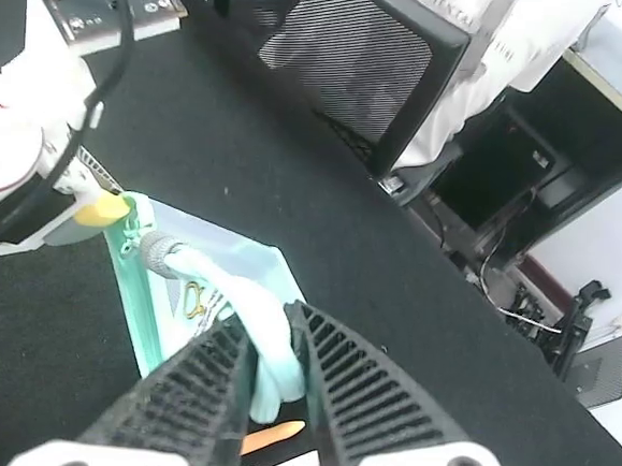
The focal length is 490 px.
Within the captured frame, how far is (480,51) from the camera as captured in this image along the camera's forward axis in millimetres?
752

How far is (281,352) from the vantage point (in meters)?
0.116

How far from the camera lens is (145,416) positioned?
8.8cm

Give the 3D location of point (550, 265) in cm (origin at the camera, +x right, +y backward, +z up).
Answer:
(113.6, -231.5, -15.5)

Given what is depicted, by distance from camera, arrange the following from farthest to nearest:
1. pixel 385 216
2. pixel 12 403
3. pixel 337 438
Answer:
1. pixel 385 216
2. pixel 12 403
3. pixel 337 438

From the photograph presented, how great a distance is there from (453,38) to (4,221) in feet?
1.896

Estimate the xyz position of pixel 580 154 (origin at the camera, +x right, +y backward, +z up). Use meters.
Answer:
(1.085, -1.964, 0.318)

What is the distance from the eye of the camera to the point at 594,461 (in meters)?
0.486

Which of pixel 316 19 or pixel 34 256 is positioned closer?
pixel 34 256

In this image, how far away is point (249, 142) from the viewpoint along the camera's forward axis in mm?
553

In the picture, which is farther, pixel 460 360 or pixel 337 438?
pixel 460 360

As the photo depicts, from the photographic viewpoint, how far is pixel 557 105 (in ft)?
6.319

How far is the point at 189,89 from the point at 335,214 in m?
0.222

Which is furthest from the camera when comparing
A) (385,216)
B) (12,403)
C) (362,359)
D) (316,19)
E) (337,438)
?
(316,19)

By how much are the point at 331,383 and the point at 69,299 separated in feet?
1.098

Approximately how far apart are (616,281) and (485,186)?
2.218 feet

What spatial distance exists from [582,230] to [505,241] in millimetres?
335

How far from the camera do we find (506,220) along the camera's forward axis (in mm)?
2338

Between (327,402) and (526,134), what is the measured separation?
83.60 inches

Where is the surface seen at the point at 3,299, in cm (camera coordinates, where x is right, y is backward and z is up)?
(-22.2, -35.5, -4.8)

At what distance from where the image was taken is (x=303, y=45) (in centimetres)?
74.4

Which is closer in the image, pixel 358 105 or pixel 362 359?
pixel 362 359

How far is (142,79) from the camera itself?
0.541m
